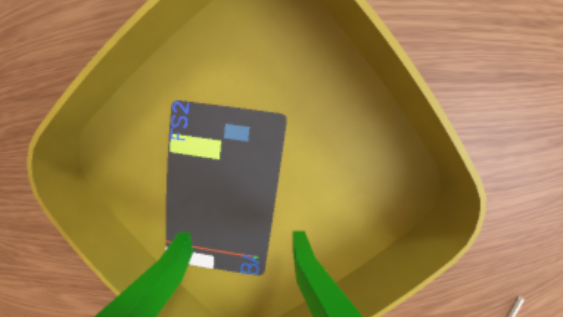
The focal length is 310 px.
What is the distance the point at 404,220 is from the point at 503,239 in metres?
0.082

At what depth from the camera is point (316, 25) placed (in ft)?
0.422

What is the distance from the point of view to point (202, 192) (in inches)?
5.78

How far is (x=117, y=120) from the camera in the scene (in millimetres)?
139

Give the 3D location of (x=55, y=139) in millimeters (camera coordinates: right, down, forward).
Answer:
(-104, -7, 117)

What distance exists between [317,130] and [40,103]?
155 mm

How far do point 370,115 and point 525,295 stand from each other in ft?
0.660

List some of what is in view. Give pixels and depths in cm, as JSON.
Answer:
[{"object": "tray", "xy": [335, 157], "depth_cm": 14.3}, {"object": "card", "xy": [223, 183], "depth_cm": 14.6}]

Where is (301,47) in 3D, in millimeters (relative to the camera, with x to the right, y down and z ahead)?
(9, -49, 131)

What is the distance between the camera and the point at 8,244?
0.163m

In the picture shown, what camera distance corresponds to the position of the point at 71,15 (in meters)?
0.127

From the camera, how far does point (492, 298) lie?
173 mm

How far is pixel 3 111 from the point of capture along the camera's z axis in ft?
0.458

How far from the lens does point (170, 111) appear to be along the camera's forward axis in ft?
0.452
